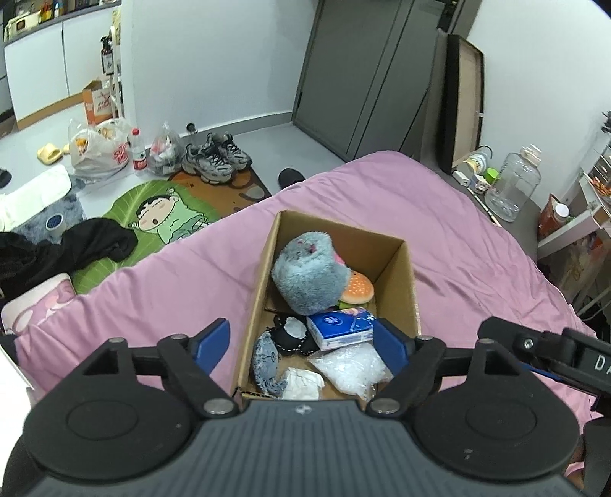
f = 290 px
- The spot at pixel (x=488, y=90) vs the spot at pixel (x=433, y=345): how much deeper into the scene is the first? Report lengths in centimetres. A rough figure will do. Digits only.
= 65
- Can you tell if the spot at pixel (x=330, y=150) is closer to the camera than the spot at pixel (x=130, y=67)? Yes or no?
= no
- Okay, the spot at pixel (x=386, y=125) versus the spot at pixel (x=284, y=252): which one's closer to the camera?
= spot at pixel (x=284, y=252)
